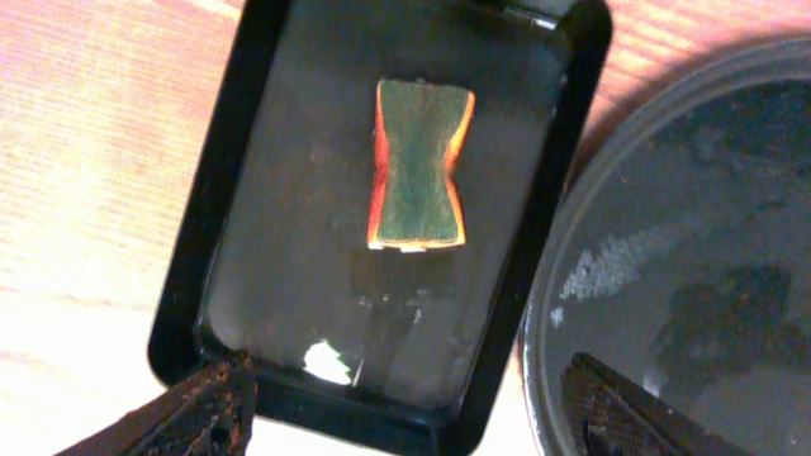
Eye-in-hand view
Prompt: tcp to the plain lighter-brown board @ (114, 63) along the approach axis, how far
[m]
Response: Roughly 0.200 m.

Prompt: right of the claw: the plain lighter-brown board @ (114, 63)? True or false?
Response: False.

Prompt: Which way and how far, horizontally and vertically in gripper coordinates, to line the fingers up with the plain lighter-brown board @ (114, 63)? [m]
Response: Left: 0.182 m; up: 0.053 m.

